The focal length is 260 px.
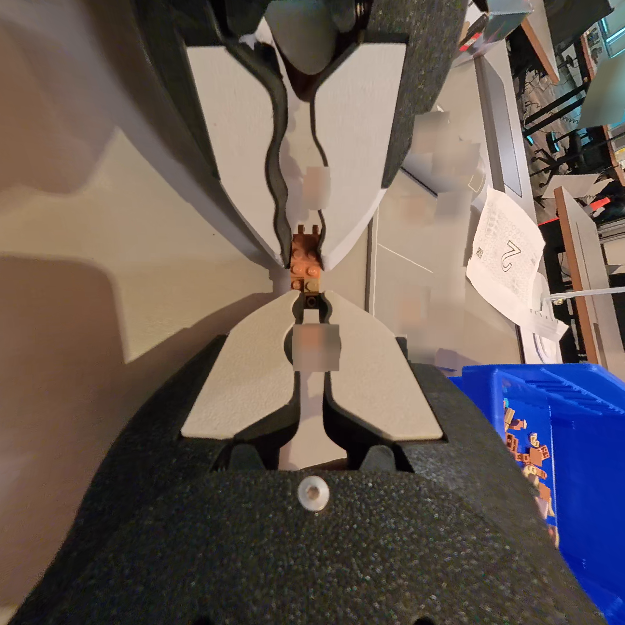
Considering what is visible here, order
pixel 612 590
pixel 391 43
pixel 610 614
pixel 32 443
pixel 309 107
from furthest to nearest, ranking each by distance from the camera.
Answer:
pixel 612 590
pixel 610 614
pixel 309 107
pixel 32 443
pixel 391 43

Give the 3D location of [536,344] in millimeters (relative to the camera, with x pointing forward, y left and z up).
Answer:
(388, -331, -47)

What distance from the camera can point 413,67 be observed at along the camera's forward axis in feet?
0.25

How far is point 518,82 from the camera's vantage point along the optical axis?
368.8 cm

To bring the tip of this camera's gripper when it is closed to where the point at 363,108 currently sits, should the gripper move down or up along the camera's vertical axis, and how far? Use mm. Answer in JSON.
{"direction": "up", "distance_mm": 57}

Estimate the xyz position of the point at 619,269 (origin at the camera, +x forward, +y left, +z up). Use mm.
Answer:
(2793, -3271, 459)

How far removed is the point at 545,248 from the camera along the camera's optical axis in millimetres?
1422

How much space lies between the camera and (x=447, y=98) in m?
0.35

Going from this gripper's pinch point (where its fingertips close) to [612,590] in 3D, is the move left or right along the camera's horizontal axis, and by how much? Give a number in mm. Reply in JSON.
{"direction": "right", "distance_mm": 331}

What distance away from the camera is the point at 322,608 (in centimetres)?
3.8

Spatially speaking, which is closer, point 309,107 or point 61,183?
point 61,183

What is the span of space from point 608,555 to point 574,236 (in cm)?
151.9

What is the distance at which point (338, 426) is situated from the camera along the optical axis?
0.07 metres

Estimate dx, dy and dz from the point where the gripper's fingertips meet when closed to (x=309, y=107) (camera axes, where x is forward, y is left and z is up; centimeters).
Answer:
(5.8, 0.2, 14.8)

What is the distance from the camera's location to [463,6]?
6.7 centimetres

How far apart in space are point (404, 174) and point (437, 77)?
0.20 m

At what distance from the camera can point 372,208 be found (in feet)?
0.36

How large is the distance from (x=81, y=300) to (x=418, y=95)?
146 millimetres

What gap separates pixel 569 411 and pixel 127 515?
1.594ft

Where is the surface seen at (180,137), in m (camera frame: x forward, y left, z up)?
(0.143, 0.072, 0.095)

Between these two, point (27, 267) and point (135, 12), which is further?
point (27, 267)

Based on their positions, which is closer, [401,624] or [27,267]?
[401,624]

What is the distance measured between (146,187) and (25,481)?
128mm

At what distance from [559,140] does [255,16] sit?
647.3cm

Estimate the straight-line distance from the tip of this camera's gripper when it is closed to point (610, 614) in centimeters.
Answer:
43.4

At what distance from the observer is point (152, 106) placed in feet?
0.45

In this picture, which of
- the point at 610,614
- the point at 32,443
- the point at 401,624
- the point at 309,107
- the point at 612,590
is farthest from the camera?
the point at 612,590
